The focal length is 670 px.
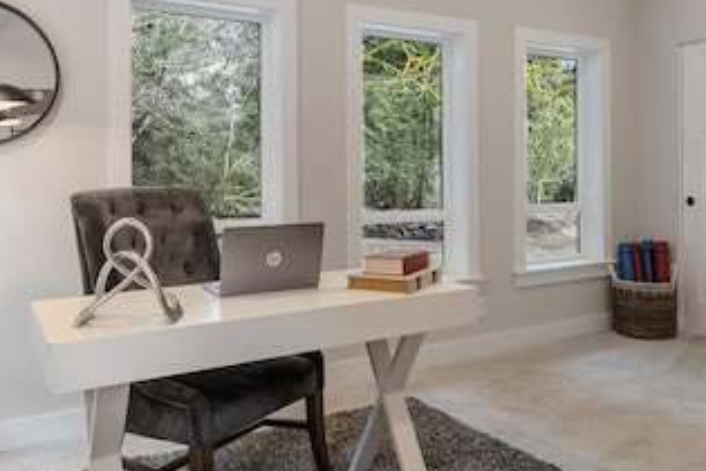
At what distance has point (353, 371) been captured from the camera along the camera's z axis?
348 centimetres

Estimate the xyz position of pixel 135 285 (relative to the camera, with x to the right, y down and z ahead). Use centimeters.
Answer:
(-73, 16, 230)

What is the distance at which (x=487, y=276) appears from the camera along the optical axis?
3.93 m

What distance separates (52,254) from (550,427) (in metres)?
2.17

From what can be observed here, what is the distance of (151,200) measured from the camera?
244 cm

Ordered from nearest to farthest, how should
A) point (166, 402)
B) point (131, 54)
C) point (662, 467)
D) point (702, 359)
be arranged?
1. point (166, 402)
2. point (662, 467)
3. point (131, 54)
4. point (702, 359)

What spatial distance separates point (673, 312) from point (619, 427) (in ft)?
5.68

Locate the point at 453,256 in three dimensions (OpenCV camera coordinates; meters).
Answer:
(0.60, 0.11, 3.93)

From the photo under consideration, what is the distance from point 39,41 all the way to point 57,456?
161 centimetres

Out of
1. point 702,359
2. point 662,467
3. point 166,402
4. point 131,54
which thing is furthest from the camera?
point 702,359

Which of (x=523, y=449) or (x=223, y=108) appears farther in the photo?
(x=223, y=108)

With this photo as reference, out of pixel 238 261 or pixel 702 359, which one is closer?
pixel 238 261

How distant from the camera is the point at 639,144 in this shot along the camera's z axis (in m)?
4.53

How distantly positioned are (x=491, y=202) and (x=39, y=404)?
2.50 meters

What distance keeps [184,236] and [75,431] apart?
105cm

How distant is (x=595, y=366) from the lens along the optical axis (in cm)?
370

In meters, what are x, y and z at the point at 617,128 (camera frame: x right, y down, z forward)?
(1.80, -0.73, 4.40)

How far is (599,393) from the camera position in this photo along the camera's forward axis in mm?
3253

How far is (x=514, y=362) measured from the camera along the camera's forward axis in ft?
12.5

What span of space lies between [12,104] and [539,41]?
2986mm

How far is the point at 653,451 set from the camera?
2.58 m

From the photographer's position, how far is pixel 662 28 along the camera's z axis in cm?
431

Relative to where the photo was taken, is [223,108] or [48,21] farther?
[223,108]
